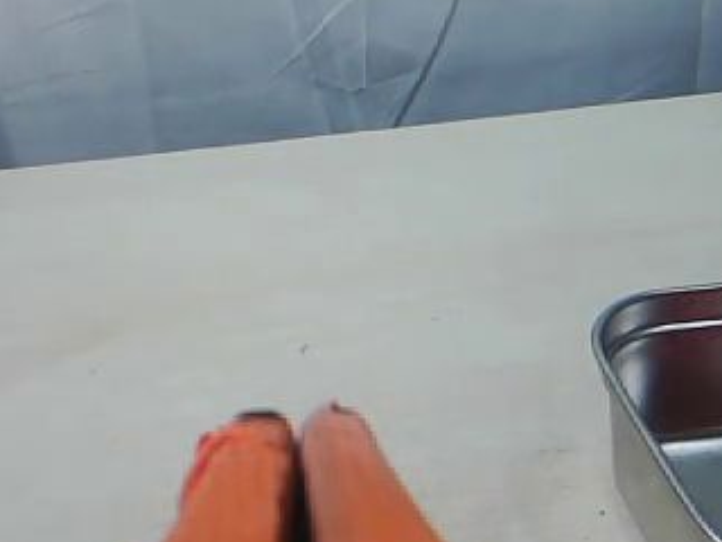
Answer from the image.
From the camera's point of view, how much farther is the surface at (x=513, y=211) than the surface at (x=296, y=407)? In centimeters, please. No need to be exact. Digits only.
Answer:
15
